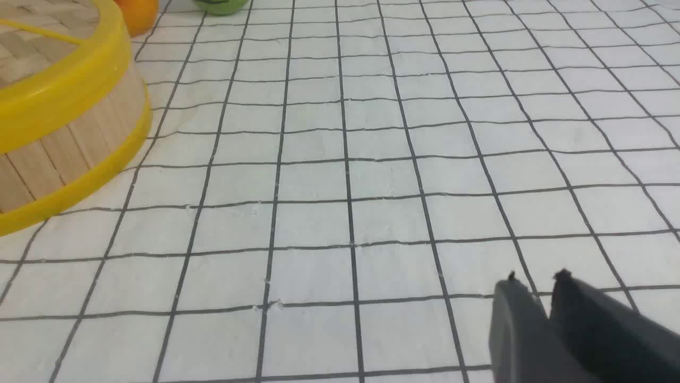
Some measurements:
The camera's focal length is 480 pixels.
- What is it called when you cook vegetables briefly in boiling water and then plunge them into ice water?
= Blanching
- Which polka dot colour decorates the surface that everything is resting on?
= The surface has no polka dots; it has a grid of dark lines.
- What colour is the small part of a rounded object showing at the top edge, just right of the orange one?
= It is green.
- What's the distance to the basket @ [64, 149] from the camera position in inches? Number only.
= 11.7
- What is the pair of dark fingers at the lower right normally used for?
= Gripping and picking up objects
